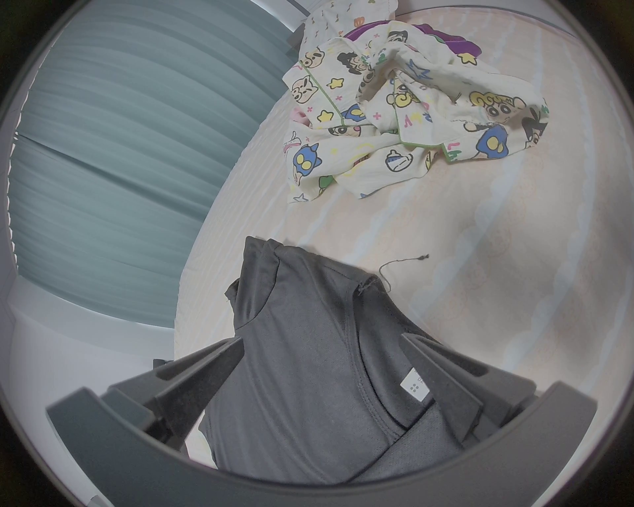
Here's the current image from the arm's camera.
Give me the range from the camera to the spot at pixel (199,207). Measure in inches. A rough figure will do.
49
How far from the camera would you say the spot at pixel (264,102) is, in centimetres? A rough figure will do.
101
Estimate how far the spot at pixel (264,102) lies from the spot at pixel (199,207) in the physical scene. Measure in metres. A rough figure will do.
1.00
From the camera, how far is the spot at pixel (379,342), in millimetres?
123
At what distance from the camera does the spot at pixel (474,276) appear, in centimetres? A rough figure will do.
9
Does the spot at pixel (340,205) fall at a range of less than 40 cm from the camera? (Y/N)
Y
